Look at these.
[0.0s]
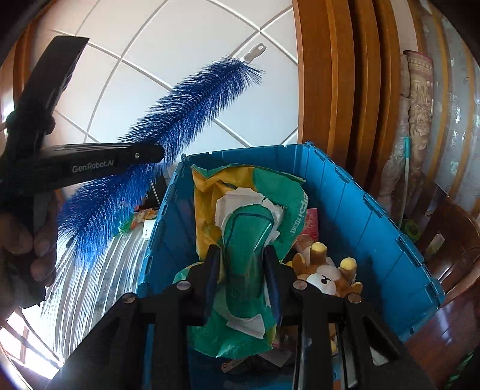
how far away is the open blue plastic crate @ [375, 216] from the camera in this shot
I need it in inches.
roughly 10.7 inches
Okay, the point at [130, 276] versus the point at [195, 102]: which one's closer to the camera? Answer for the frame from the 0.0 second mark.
the point at [195, 102]
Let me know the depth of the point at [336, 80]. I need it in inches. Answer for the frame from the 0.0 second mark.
roughly 19.4 inches
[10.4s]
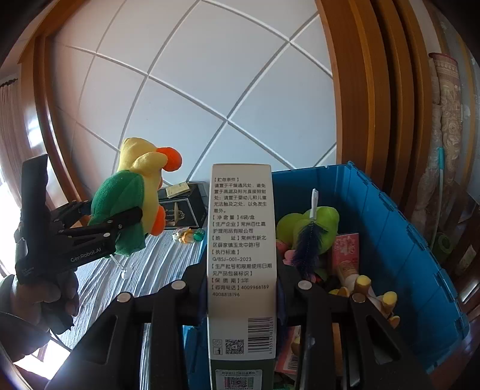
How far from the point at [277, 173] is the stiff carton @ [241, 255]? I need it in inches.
roughly 18.3 inches
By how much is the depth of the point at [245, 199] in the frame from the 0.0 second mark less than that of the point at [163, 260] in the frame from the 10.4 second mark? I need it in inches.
23.3 inches
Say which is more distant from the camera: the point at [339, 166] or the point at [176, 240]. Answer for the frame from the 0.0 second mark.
the point at [339, 166]
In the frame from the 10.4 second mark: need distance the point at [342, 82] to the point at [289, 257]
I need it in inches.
roughly 23.2 inches
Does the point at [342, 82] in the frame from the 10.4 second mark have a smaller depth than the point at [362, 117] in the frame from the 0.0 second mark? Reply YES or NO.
YES
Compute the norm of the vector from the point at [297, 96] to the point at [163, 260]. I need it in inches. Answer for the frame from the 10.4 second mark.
roughly 34.0 inches
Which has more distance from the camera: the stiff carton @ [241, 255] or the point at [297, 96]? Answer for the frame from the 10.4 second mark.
the point at [297, 96]
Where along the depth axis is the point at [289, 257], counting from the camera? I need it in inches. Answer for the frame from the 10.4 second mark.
roughly 15.6 inches
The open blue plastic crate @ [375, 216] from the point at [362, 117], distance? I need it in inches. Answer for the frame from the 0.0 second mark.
roughly 21.5 inches
